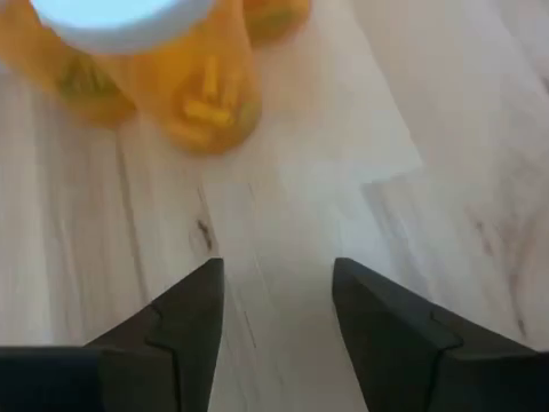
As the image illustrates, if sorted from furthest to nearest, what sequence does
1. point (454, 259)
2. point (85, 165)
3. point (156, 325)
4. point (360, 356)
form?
1. point (85, 165)
2. point (454, 259)
3. point (360, 356)
4. point (156, 325)

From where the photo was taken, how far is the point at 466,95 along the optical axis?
12.5 centimetres

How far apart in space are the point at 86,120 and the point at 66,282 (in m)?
0.061

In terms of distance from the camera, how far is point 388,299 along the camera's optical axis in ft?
0.257

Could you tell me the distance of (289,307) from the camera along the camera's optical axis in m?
0.112

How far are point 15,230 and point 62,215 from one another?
0.019 m

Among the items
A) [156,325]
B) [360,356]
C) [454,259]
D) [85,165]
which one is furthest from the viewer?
[85,165]

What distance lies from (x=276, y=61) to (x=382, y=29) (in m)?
0.039

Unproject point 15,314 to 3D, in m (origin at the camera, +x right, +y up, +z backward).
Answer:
(-0.089, -0.037, -0.119)

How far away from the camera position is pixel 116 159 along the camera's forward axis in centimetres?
13.1

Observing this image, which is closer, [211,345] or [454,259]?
[211,345]

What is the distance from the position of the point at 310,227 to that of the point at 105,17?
78mm

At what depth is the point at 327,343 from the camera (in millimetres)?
108

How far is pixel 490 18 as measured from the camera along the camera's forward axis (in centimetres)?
13.1

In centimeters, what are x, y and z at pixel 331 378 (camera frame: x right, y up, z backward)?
(1.6, -4.9, -10.6)

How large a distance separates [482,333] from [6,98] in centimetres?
17.9

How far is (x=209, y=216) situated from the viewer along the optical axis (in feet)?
0.400

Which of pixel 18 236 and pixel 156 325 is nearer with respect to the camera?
pixel 156 325

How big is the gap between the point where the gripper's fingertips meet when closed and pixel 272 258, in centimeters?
0.8

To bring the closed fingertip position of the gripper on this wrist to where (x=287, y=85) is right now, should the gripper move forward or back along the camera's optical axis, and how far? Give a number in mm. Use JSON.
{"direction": "forward", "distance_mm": 23}

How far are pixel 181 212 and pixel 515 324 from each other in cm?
10.3

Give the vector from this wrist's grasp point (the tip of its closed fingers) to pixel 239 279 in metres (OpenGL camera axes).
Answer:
(-0.013, -0.004, -0.006)

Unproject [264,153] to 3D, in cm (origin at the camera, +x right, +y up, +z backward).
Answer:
(-0.4, 1.8, -12.6)

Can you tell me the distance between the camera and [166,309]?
0.229 feet

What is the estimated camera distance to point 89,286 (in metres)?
0.119

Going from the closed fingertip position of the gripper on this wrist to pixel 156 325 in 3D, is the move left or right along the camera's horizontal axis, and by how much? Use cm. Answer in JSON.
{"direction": "left", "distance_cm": 2.2}

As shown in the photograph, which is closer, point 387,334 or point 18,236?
point 387,334
